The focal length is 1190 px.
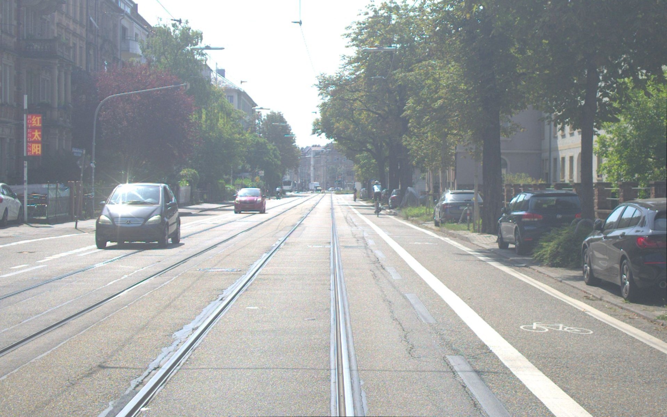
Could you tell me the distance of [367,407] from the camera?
27.1 feet

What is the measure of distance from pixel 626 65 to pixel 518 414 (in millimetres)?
17624

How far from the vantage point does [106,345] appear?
11.3m

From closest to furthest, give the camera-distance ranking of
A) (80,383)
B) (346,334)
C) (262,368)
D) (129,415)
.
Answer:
(129,415)
(80,383)
(262,368)
(346,334)

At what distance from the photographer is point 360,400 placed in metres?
8.63

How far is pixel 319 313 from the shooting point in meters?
14.3

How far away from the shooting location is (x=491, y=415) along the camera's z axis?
814 centimetres

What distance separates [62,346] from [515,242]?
779 inches

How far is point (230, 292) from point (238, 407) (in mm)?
8794

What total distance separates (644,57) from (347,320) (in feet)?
47.1

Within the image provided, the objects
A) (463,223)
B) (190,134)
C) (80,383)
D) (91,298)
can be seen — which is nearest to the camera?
(80,383)

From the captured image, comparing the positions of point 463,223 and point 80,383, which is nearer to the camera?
point 80,383

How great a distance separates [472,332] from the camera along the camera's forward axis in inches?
515

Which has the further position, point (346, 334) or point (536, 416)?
point (346, 334)

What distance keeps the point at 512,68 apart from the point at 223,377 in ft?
86.8

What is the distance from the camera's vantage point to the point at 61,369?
984cm

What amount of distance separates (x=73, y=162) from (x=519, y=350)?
174ft

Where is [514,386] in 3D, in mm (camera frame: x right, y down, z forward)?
(1453, 1438, 9450)

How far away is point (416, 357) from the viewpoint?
10.7 metres

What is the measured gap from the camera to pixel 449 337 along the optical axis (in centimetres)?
1242

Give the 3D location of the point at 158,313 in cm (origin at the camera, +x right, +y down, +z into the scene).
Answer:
(-205, 129, 1410)

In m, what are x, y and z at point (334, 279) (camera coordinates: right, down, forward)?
(0.04, 1.21, 19.39)

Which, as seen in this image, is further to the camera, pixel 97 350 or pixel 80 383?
pixel 97 350
